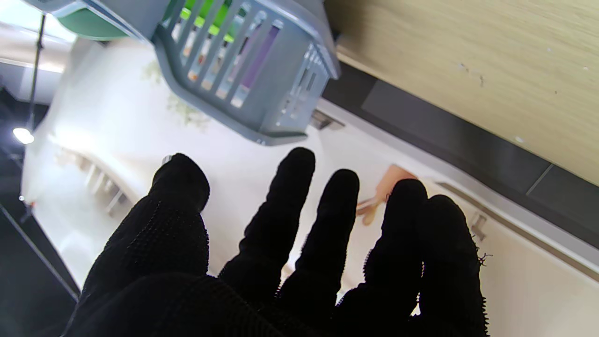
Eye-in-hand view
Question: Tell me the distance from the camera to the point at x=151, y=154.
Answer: 93.2 cm from the camera.

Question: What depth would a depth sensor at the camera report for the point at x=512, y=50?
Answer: Estimated at 22.6 cm.

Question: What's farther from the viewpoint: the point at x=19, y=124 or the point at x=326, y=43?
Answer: The point at x=19, y=124 is the more distant one.

